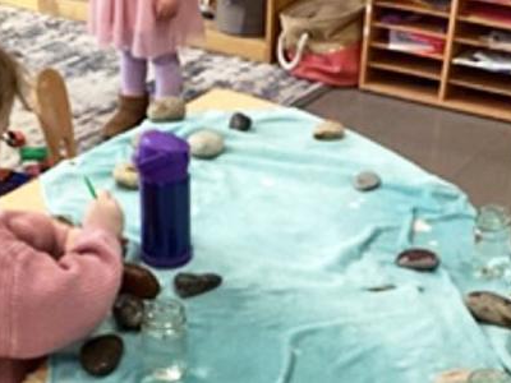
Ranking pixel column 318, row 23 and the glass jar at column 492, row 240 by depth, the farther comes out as pixel column 318, row 23.
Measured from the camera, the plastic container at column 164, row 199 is 2.01 m away.
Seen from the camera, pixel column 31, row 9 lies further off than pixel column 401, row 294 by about 2.82 m.
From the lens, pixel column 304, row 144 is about 2.37 m away.
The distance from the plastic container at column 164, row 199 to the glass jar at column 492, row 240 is 0.41 m.
